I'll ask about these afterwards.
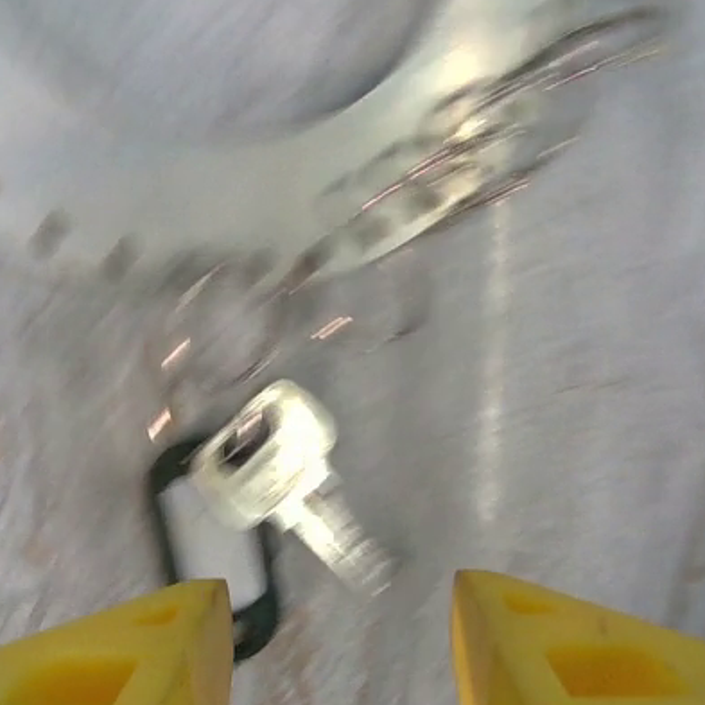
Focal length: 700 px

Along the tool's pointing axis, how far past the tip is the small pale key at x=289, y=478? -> 44 millimeters
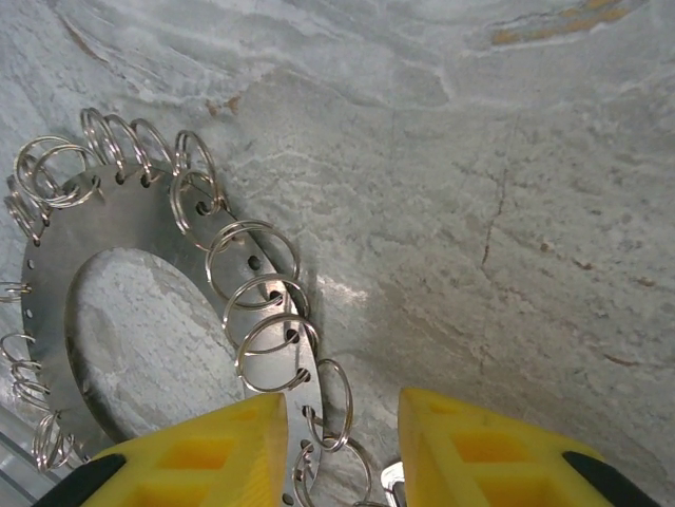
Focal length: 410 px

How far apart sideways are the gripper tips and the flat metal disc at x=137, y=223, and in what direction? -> 67 millimeters left
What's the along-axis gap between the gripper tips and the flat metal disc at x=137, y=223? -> 56 millimeters
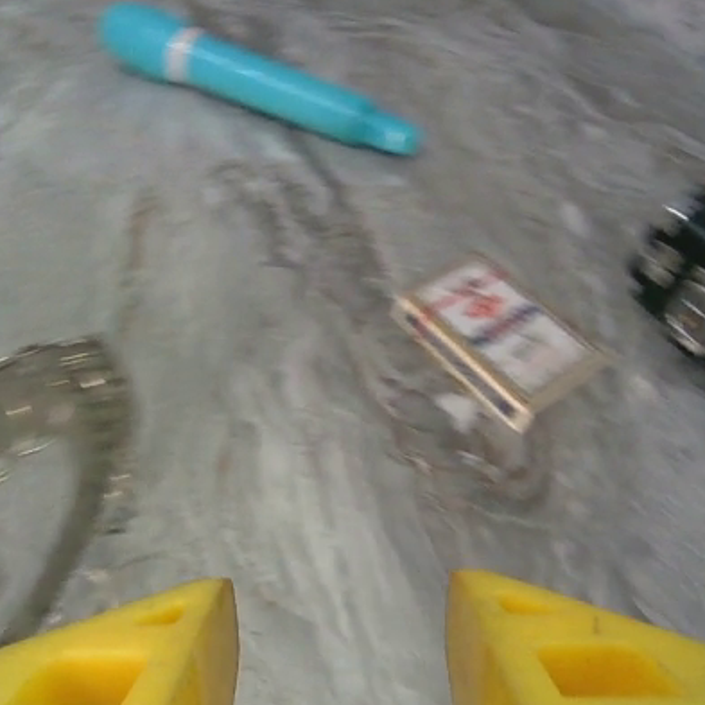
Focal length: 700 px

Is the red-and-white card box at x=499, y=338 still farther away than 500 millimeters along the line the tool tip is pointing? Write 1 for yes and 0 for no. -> 0
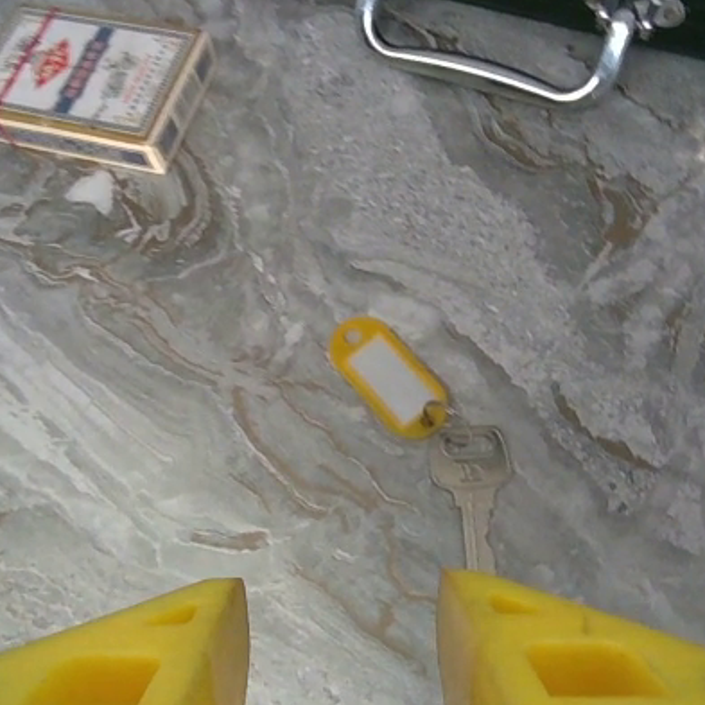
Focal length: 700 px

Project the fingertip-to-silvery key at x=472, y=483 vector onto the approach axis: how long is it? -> 107 millimeters
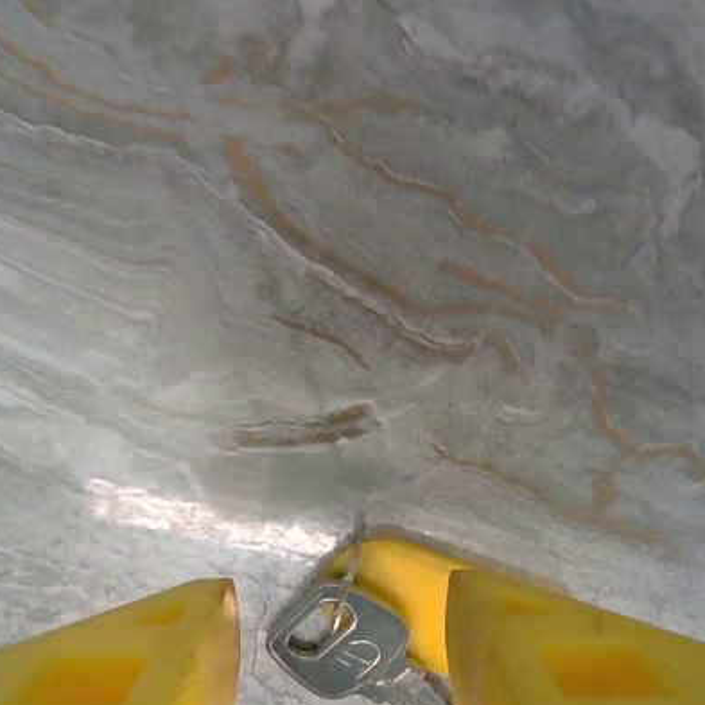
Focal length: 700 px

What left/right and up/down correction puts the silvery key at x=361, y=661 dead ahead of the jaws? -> 4 millimeters right / 36 millimeters down
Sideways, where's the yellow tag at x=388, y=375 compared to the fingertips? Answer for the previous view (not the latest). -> 17 millimeters right
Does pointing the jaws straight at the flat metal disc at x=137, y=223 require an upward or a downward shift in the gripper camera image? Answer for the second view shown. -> up
